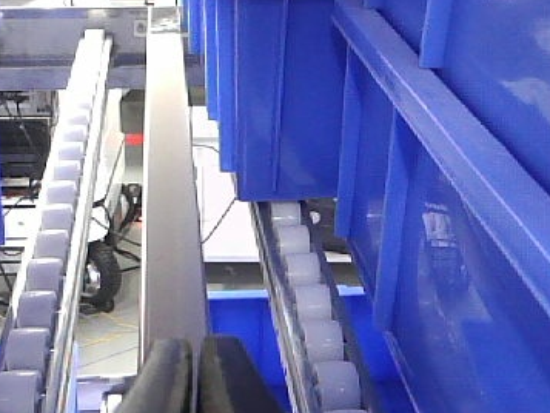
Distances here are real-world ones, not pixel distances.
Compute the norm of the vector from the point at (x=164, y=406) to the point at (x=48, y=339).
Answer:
About 372 mm.
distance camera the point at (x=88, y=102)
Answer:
It's 748 mm away.
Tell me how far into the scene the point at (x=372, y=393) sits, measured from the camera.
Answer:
Looks like 417 mm.
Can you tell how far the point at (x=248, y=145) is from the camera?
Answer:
Approximately 538 mm.
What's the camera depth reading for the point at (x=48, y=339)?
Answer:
Looks like 440 mm.
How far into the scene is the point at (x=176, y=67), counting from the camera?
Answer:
Roughly 775 mm.
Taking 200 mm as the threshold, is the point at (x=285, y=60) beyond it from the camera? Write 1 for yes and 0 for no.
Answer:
1
